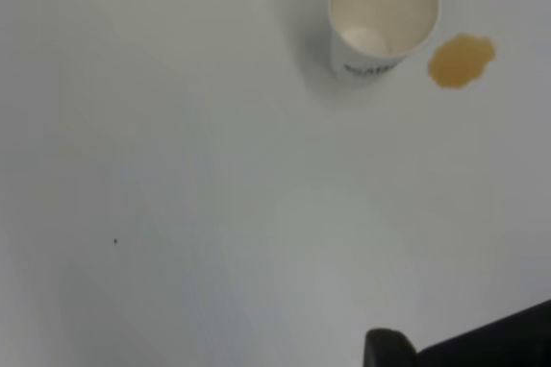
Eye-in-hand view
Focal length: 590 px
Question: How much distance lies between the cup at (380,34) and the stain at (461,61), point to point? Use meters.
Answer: 0.085 meters

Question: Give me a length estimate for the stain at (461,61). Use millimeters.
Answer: 70 millimeters

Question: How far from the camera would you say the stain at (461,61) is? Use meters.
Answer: 0.588 meters

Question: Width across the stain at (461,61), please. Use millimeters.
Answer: 46 millimeters

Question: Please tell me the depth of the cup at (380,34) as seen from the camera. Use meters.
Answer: 0.582 meters

